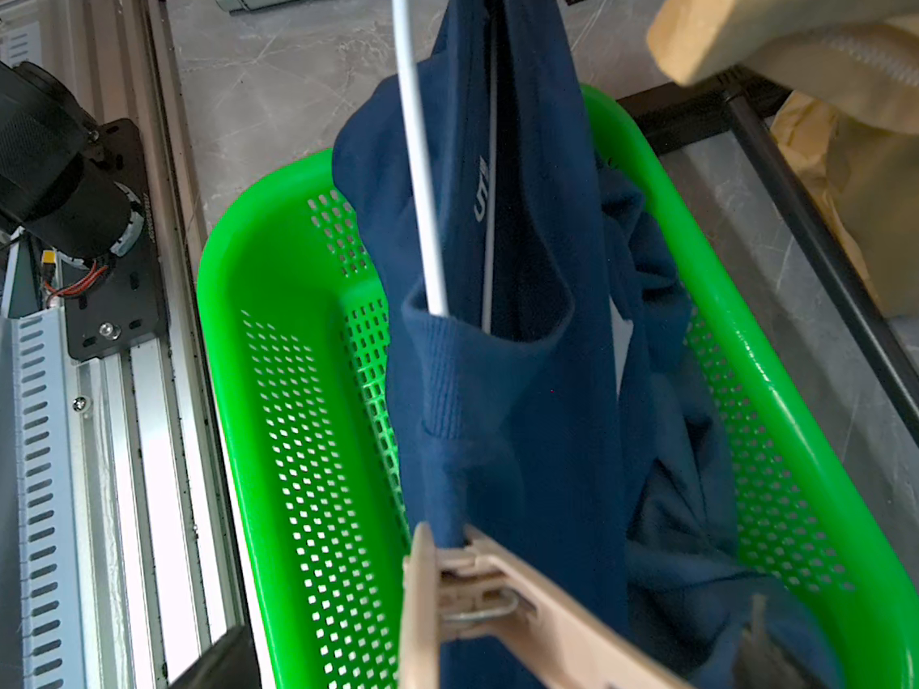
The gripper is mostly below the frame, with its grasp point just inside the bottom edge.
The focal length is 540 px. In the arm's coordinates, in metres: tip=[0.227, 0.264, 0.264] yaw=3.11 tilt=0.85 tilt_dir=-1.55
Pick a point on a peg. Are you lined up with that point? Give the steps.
Peg: at (493, 601)
Going straight down, the gripper lands at: (500, 652)
Error right in the image ~ -0.001 m
Error up in the image ~ 0.008 m
Image right, in the arm's axes = (cos(yaw), sin(yaw)) = (cos(3.11), sin(3.11)) = (-1.000, 0.032)
Image up, in the arm's axes = (-sin(yaw), cos(yaw)) = (-0.032, -1.000)
Move = error right * image right + error up * image up = -0.001 * (-1.000, 0.032) + 0.008 * (-0.032, -1.000) = (0.001, -0.008) m
Target = tip + move = (0.227, 0.264) + (0.001, -0.008) = (0.228, 0.256) m
Distance to move = sqrt(0.001**2 + (-0.008)**2) = 0.008 m
Lined up (within 0.02 m)? 0.008 < 0.02, so yes
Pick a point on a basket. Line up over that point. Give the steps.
Basket: at (227, 291)
Going straight down, the gripper lands at: (500, 652)
Error right in the image ~ -0.162 m
Error up in the image ~ 0.151 m
Image right, in the arm's axes = (cos(yaw), sin(yaw)) = (cos(3.11), sin(3.11)) = (-1.000, 0.032)
Image up, in the arm's axes = (-sin(yaw), cos(yaw)) = (-0.032, -1.000)
Move = error right * image right + error up * image up = -0.162 * (-1.000, 0.032) + 0.151 * (-0.032, -1.000) = (0.157, -0.156) m
Target = tip + move = (0.227, 0.264) + (0.157, -0.156) = (0.384, 0.108) m
Distance to move = sqrt(0.157**2 + (-0.156)**2) = 0.221 m
Lined up before the move (within 0.02 m)? 0.221 >= 0.02, so no
